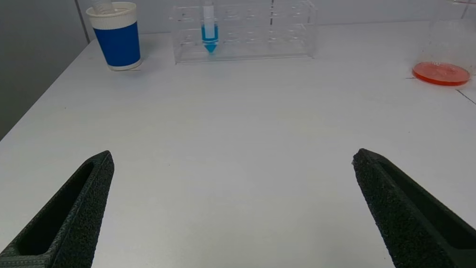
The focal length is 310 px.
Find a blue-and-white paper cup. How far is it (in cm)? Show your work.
Location: (116, 27)
Opposite edges: (98, 41), (137, 31)
Size in the image = √((137 − 98)² + (41 − 31)²) = 40 px
True size ≈ 6.5 cm
Depth = focal length × true size / size in the image = 310 × 6.5 / 40 = 50.4 cm
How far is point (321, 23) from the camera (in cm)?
65.3
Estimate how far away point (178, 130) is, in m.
0.373
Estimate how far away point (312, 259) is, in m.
0.234
